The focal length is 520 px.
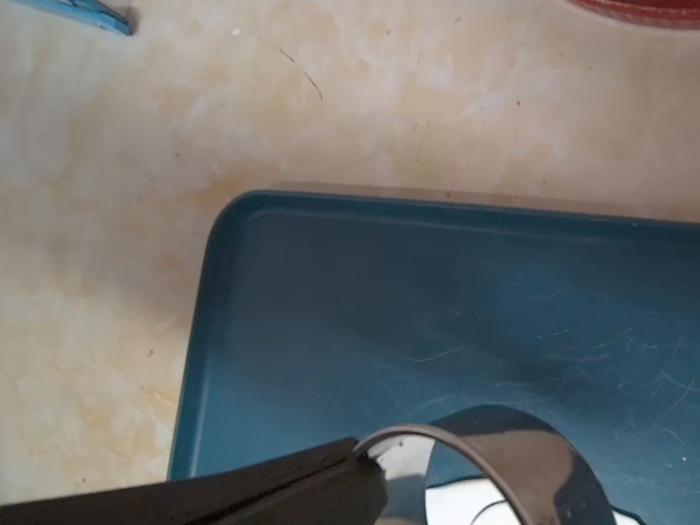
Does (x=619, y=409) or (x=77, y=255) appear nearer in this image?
(x=619, y=409)

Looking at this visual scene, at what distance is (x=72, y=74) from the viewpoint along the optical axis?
452 mm

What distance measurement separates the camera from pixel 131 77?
0.415 metres

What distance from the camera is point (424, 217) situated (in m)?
0.269

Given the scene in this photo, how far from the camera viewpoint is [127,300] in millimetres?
387

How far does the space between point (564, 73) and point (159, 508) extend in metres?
0.234

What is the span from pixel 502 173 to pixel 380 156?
0.236ft

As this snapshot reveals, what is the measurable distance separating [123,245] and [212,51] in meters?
0.136

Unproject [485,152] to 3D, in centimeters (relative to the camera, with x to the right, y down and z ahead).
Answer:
(7.0, -5.2, 26.0)

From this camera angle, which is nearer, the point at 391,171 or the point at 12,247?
the point at 391,171

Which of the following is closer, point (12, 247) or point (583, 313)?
point (583, 313)

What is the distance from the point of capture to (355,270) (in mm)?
287

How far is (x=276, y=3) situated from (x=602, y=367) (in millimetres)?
283

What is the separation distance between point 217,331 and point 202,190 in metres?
0.087

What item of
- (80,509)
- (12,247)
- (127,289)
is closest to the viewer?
(80,509)

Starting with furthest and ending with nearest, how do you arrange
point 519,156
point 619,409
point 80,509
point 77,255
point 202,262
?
point 77,255
point 202,262
point 519,156
point 619,409
point 80,509

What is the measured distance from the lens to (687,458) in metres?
0.186

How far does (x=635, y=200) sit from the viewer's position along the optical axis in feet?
0.710

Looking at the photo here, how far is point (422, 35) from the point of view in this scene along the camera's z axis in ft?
0.949

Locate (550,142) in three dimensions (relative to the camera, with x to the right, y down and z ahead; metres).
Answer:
(0.099, -0.055, 0.242)

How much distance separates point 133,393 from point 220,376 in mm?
77

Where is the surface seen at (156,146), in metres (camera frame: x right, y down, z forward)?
(-0.123, -0.071, 0.391)

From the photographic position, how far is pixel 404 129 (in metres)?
0.287
